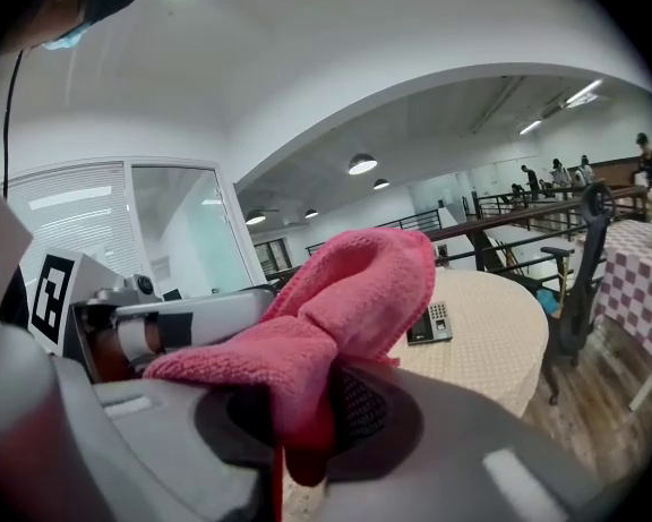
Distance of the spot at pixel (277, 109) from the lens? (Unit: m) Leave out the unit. 1.483
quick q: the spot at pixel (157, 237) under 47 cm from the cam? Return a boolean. False
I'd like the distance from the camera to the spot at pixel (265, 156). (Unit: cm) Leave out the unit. 164.7
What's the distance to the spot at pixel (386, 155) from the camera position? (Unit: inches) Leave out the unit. 228.0
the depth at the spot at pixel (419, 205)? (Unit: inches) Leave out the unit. 271.6
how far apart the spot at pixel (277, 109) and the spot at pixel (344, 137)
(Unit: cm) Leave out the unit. 352.7
